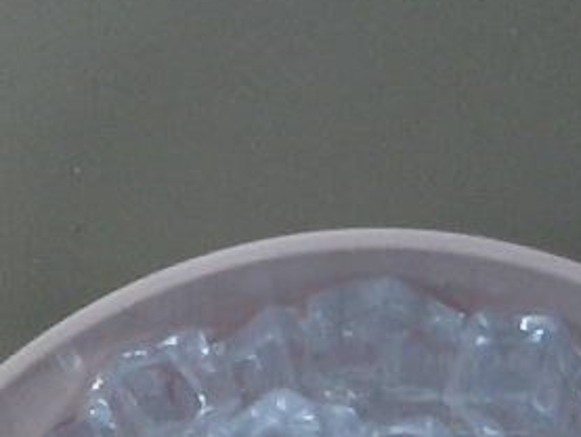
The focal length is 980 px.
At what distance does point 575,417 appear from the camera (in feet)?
0.638

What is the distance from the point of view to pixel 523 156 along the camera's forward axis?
27.2 centimetres

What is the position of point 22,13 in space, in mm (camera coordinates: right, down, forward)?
(-74, -56, 265)

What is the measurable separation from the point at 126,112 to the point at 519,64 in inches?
4.29

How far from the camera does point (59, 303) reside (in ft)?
0.846

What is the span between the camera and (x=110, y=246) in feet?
0.854

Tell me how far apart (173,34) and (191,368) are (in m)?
0.111

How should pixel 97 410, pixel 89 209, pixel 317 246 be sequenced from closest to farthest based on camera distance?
1. pixel 317 246
2. pixel 97 410
3. pixel 89 209

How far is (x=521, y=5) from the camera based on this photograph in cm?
27.6

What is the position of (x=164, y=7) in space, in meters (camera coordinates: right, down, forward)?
(-0.035, -0.058, 0.268)

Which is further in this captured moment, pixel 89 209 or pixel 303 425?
pixel 89 209

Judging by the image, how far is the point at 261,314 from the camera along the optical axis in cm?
19.1

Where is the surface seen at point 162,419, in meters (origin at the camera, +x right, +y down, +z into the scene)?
(-0.026, 0.040, 0.193)

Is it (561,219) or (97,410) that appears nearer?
(97,410)

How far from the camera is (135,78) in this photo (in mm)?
266

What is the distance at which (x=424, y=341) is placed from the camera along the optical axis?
195mm

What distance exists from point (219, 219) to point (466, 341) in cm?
9.0

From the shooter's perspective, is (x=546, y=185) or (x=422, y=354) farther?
(x=546, y=185)

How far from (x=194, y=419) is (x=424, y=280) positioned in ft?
0.175

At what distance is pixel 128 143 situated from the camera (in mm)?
264

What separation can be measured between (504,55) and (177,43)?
0.090 metres

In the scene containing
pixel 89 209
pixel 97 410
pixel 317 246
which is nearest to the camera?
pixel 317 246

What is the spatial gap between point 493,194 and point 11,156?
0.132 m
